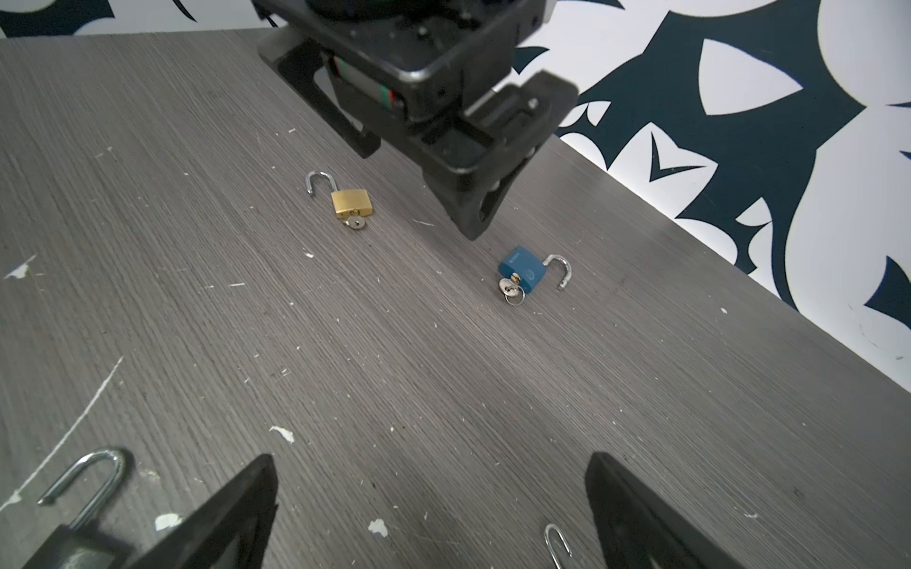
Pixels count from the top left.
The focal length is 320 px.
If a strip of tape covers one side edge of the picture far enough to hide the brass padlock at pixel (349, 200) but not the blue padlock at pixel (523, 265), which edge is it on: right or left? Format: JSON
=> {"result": "left"}
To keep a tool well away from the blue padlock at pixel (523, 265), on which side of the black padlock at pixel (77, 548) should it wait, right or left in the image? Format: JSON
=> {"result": "left"}
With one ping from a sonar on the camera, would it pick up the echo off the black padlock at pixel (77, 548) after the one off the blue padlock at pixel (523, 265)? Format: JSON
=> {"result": "no"}
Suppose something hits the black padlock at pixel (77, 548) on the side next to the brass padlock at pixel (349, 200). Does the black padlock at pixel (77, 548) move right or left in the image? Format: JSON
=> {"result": "left"}
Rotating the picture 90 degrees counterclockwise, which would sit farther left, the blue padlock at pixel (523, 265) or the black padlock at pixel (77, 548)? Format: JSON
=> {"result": "the blue padlock"}
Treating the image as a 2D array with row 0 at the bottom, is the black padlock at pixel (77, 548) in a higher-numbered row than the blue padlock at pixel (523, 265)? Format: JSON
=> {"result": "no"}
